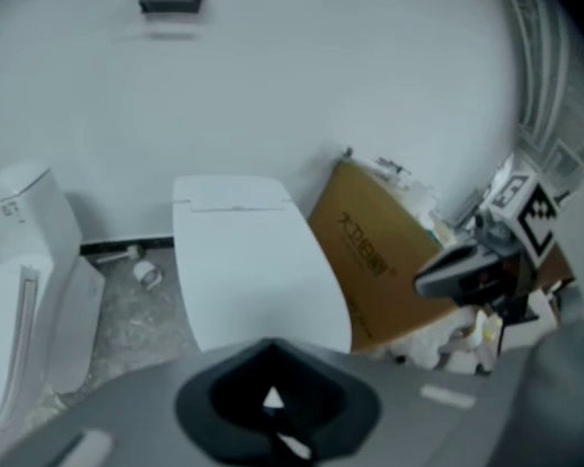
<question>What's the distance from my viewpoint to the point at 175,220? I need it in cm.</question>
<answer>37.2 cm</answer>
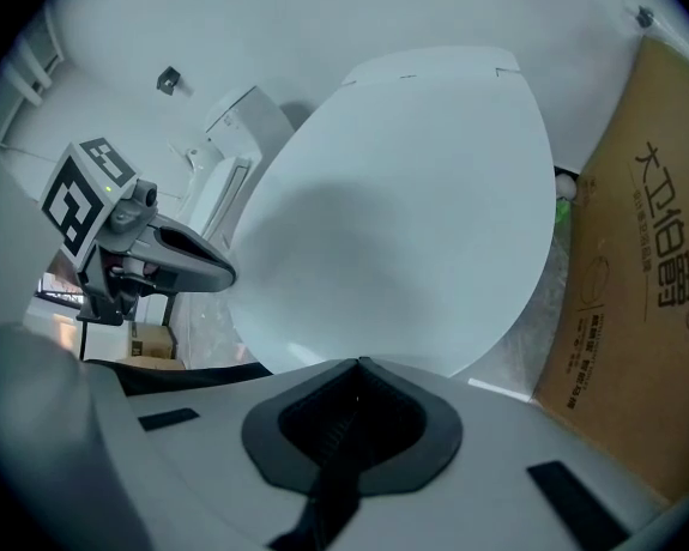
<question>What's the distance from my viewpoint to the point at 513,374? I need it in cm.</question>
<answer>38.3 cm</answer>
